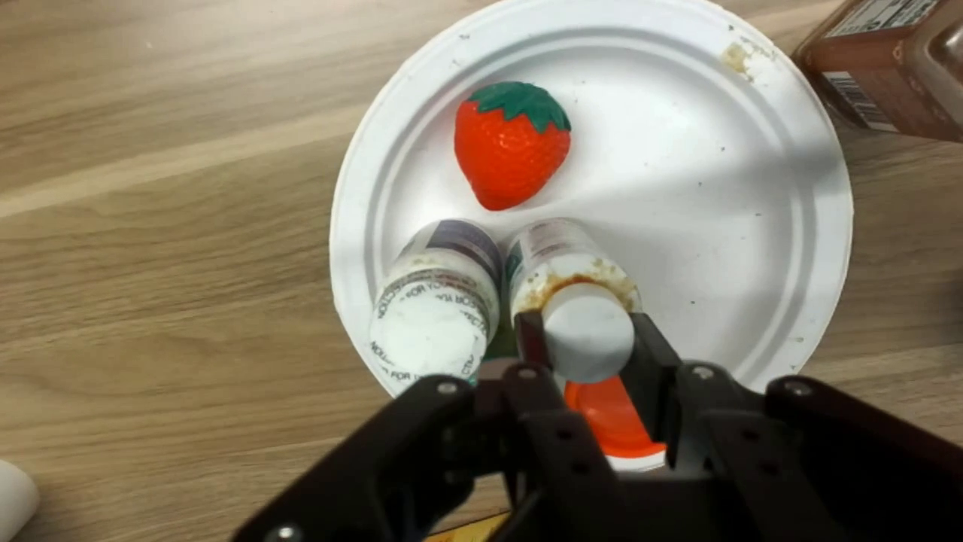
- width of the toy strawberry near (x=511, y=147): 4.3 cm
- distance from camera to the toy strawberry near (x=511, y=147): 19.7 cm
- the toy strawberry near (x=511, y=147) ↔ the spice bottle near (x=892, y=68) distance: 11.6 cm
